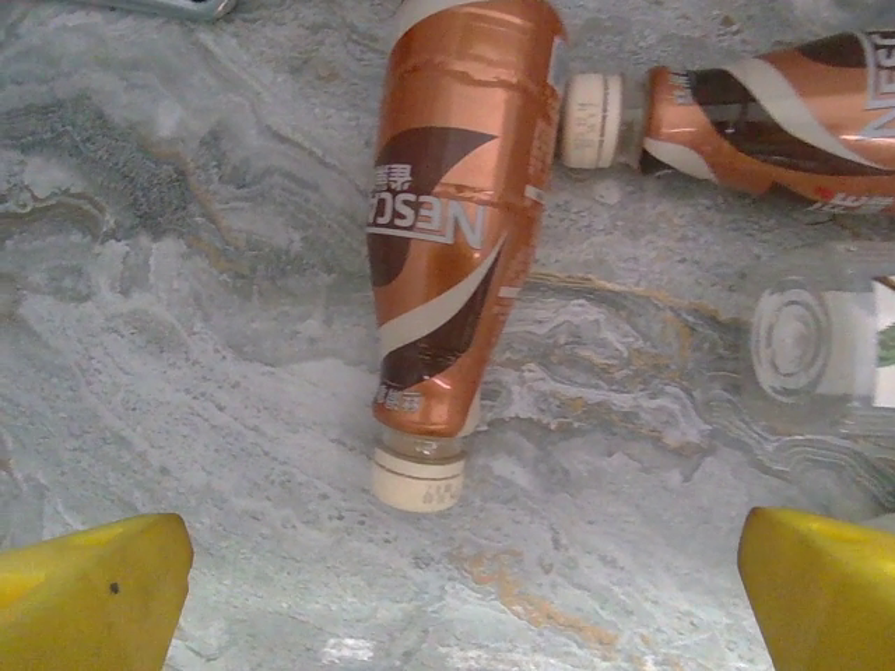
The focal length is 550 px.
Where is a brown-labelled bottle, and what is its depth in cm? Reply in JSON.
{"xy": [477, 69], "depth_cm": 15.4}
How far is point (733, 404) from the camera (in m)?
0.212
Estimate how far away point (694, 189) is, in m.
0.216
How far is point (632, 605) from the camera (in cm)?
20.9
